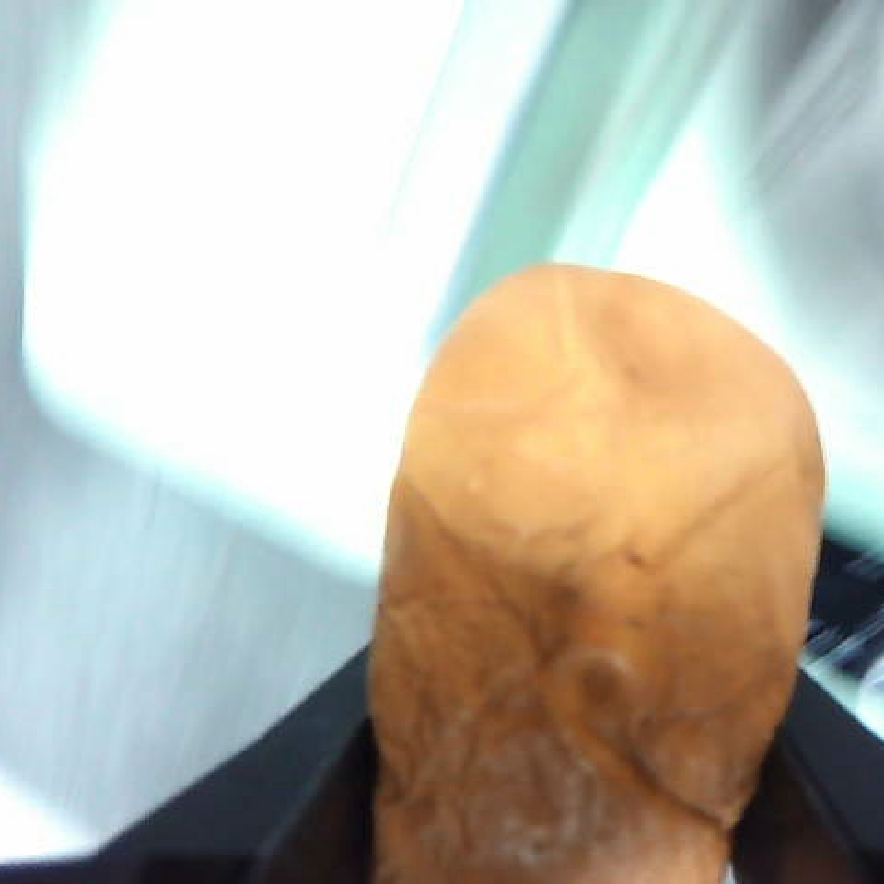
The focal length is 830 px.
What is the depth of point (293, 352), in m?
0.246
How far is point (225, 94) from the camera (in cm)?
24.7
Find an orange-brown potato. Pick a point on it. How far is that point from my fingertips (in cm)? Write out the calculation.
Where the fingertips would meet: at (559, 638), depth ≈ 12.3 cm
Orange-brown potato: at (608, 492), depth ≈ 7.7 cm
Ahead = object depth - fingertip depth = 7.7 - 12.3 = -4.6 cm
Right of the fingertips ≈ 0.4 cm
Down from the fingertips ≈ -2.5 cm
Distance = sqrt(ahead^2 + right^2 + down^2) = sqrt((-4.6)^2 + 0.4^2 + (-2.5)^2) = 5.3 cm
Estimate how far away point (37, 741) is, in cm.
37.8
